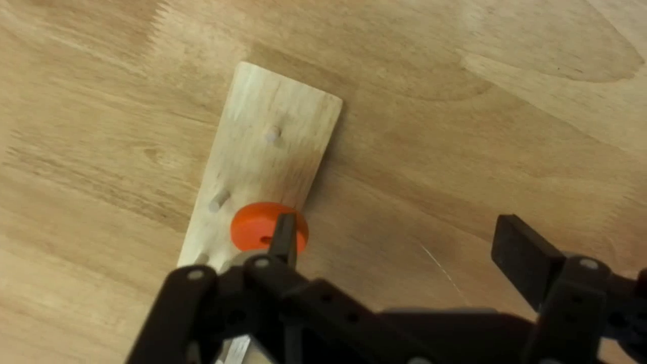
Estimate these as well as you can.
The 3D distance between the spot at [311, 218] and the spot at [38, 112] comes to 0.15 m.
The spot at [544, 248] has a depth from the camera of 0.13 m.
The distance from the camera to the spot at [55, 252] is 0.22 m.
The camera is separated from the spot at [311, 218] by 0.21 m.
distance from the spot at [526, 159] to the spot at [448, 188] is roughly 0.04 m
The spot at [526, 159] has a depth from the camera of 0.20 m.
